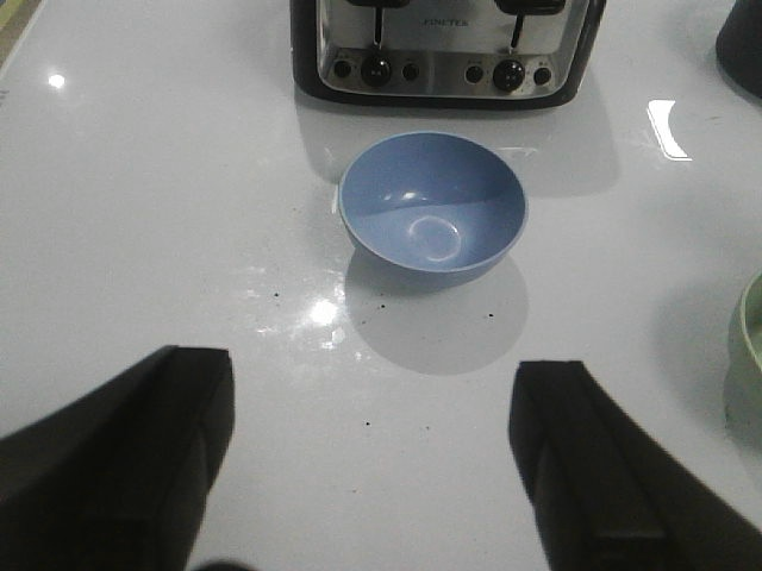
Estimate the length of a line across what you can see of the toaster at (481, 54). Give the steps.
Actual size: about 25.6 cm
Opposite edges: (292, 54), (588, 54)
Size in the image = 588 - 292 = 296 px
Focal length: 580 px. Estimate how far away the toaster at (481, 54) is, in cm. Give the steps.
Distance from the camera = focal length * actual size / size in the image = 580 * 25.6 / 296 = 50.2 cm
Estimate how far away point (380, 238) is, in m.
0.456
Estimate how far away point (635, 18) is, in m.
0.663
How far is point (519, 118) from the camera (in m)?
0.556
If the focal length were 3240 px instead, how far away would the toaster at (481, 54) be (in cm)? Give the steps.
Distance from the camera = focal length * actual size / size in the image = 3240 * 25.6 / 296 = 280.2 cm
